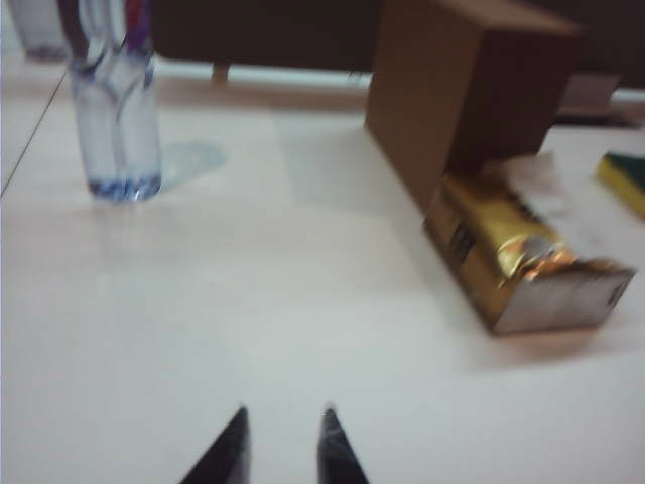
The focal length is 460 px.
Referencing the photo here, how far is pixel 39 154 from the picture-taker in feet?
1.465

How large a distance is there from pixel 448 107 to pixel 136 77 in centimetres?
25.3

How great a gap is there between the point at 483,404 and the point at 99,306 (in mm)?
257

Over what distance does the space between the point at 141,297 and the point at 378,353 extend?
16.7 cm

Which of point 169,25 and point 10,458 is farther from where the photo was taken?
point 169,25

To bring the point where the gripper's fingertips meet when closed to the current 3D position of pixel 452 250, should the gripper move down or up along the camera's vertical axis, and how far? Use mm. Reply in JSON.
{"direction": "up", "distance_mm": 32}

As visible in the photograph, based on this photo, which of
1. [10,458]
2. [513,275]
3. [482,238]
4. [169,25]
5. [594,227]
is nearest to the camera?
[10,458]

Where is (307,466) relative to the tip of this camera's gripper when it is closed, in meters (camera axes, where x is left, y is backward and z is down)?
(0.003, -0.146, 0.079)

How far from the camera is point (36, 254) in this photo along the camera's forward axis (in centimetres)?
33.8

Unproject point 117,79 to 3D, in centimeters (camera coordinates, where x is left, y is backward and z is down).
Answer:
(16.0, -34.5, -12.3)

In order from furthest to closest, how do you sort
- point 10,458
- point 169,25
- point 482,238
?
point 169,25 > point 482,238 > point 10,458

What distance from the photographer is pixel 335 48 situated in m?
0.686

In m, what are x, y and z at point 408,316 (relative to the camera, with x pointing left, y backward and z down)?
(-0.058, -0.340, 0.054)

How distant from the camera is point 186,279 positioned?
1.112 feet

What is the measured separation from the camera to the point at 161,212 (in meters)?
0.401

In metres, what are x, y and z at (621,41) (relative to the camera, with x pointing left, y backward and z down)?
(-0.505, -0.796, -0.351)

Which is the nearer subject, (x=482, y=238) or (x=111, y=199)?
(x=482, y=238)

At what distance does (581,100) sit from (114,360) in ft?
2.781

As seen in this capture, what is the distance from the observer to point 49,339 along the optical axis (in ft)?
0.924

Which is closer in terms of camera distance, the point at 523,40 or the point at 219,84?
the point at 523,40

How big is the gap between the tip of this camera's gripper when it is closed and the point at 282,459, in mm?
166

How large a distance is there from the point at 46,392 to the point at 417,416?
21.0 centimetres

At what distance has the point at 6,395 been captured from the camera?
0.817 ft

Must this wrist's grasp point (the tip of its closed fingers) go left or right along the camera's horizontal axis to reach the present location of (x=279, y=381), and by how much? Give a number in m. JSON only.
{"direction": "left", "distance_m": 0.022}

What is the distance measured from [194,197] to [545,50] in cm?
32.1

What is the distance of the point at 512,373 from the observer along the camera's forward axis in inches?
12.15

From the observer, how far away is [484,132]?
0.392 metres
